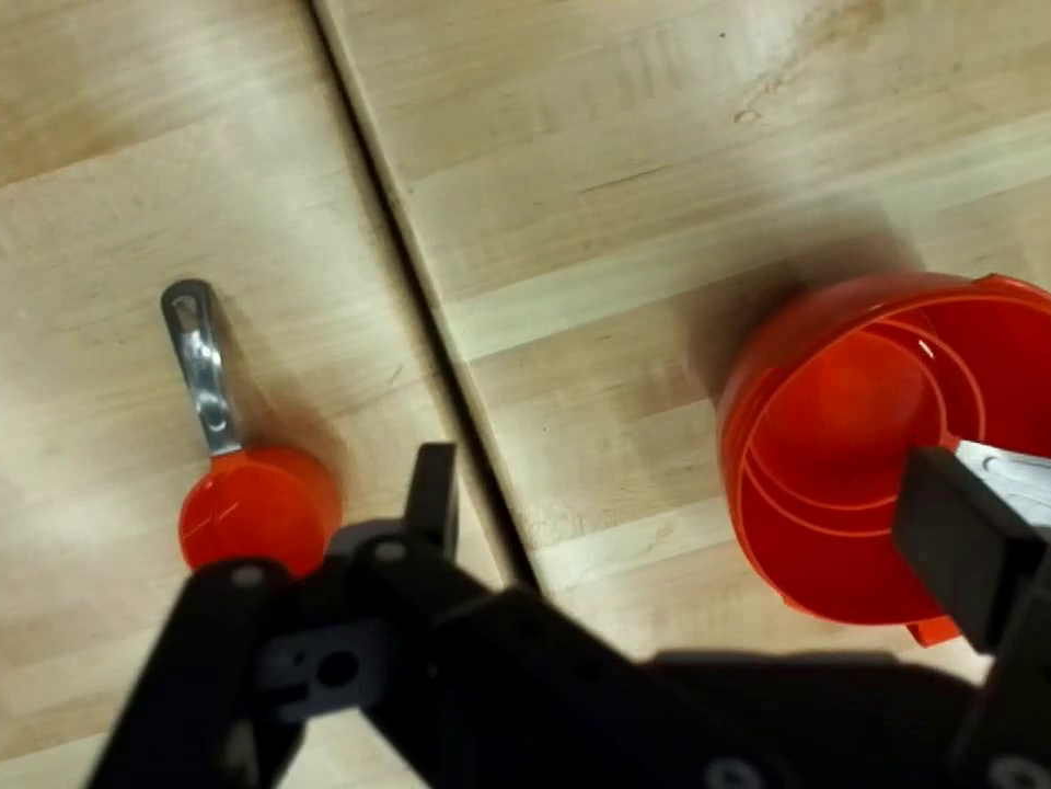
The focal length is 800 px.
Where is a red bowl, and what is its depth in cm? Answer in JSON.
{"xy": [822, 586], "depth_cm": 31.0}
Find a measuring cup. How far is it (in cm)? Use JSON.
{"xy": [261, 510], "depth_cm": 33.4}
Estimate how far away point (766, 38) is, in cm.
29.9
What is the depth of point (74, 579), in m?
0.376
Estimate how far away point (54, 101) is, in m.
0.293
